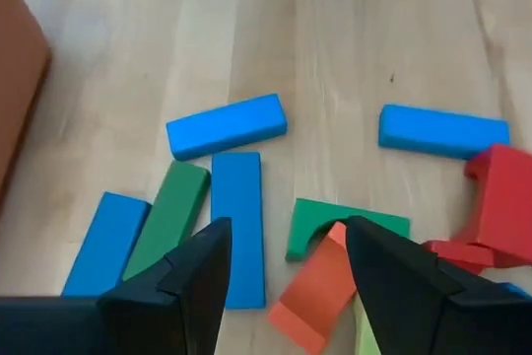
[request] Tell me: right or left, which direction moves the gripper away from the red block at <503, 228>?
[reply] left
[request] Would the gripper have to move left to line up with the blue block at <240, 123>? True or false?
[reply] True.
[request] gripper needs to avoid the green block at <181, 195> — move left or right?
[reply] right
